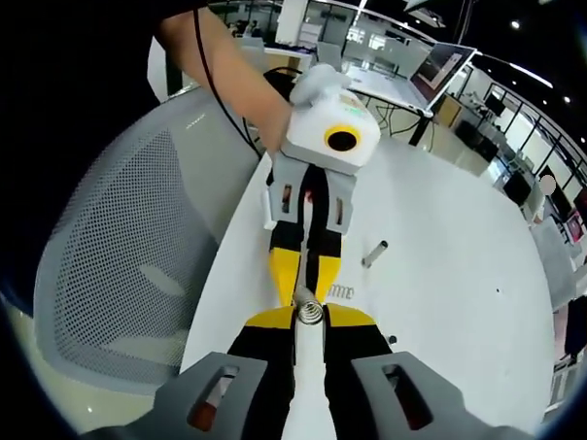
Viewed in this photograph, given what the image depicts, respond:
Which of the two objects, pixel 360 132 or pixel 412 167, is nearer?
pixel 360 132

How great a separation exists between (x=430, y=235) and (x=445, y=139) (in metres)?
3.929

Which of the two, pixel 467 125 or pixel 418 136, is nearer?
pixel 418 136

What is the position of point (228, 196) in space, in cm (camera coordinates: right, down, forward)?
(-10.7, -3.8, 32.8)

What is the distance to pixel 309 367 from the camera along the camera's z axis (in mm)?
192

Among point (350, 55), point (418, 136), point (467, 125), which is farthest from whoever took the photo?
point (350, 55)

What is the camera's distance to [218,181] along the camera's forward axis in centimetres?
30.5

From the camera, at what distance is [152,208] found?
0.198 metres

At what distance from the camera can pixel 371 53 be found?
3446 millimetres

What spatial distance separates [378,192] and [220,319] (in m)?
0.359

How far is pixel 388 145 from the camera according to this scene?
1.757 ft

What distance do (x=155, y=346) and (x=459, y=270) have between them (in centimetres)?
51.5

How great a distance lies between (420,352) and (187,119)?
461mm

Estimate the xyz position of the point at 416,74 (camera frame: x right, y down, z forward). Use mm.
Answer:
(452, -546, 520)

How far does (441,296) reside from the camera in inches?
10.45

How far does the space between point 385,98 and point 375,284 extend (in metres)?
0.443

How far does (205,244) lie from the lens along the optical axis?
28.2cm

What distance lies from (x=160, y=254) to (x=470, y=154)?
15.876 ft

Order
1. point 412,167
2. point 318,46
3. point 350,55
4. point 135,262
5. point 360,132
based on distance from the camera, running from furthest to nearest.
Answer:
1. point 350,55
2. point 318,46
3. point 412,167
4. point 135,262
5. point 360,132

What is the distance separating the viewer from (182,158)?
0.772 ft

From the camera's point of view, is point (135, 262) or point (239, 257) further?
point (239, 257)

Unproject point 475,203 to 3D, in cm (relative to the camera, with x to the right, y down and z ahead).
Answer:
(58.3, -5.0, 46.7)

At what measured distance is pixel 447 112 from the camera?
335.5 centimetres
